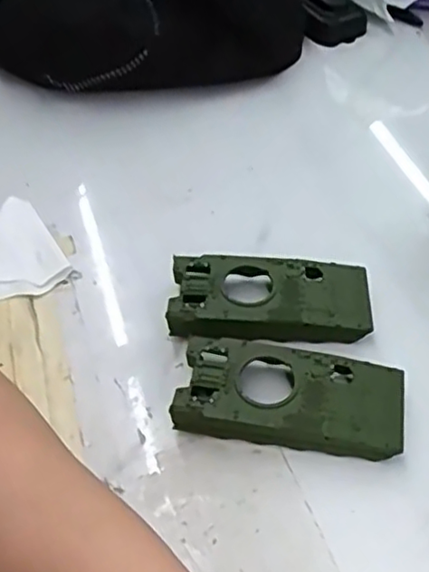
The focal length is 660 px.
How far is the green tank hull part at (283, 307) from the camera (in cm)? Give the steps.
Endpoints: (169, 300), (371, 307)
True size ≈ 10.7 cm
Size in pixels = √((371 - 169)² + (307 - 300)²) = 202 px
Depth = focal length · true size / size in pixels = 660 · 10.7 / 202 = 35.0 cm
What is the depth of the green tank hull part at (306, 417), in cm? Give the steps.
Endpoints: (176, 389), (403, 423)
True size ≈ 10.8 cm
Size in pixels = √((403 - 176)² + (423 - 389)²) = 230 px
Depth = focal length · true size / size in pixels = 660 · 10.8 / 230 = 31.0 cm
